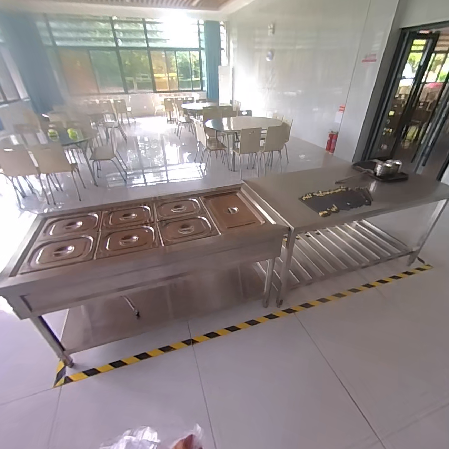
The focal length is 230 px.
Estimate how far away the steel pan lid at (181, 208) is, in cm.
158.6
